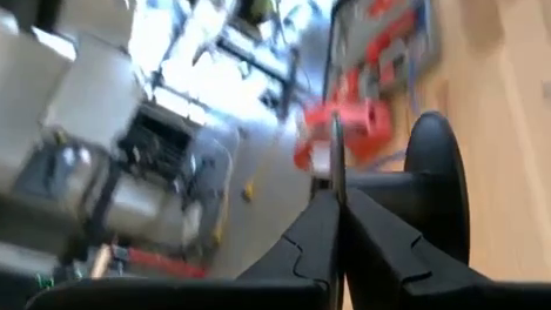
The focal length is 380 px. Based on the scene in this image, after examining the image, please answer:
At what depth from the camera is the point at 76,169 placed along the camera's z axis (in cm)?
361.0

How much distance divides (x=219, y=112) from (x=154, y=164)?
115.5 centimetres

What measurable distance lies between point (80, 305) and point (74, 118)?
4.84 m

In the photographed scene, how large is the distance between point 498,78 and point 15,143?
15.670 feet

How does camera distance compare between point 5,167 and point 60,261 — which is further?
point 5,167

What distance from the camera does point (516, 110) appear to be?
33.2 cm

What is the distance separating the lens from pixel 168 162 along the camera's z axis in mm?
4487

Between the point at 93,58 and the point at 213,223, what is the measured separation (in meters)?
2.59

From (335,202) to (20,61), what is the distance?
5.21 m

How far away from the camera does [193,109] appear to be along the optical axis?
4909 mm

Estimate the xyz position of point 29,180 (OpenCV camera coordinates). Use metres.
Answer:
(-2.137, 0.217, 3.453)

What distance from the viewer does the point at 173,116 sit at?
189.62 inches

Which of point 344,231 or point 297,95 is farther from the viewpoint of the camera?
point 297,95

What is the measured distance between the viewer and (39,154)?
3.50 metres

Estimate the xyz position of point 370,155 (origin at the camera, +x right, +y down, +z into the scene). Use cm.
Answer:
(12.6, 0.1, 49.3)

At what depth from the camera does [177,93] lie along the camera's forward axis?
4.89 m

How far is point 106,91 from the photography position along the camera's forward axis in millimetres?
4569

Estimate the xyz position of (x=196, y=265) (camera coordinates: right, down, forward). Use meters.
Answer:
(-0.710, 1.011, 3.548)

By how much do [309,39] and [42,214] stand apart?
305.0 centimetres

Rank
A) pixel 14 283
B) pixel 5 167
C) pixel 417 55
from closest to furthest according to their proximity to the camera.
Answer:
pixel 417 55 → pixel 14 283 → pixel 5 167

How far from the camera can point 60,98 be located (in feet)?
14.34

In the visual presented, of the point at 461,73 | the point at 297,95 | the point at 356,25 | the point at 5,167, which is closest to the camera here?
the point at 461,73

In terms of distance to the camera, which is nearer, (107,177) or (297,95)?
(297,95)
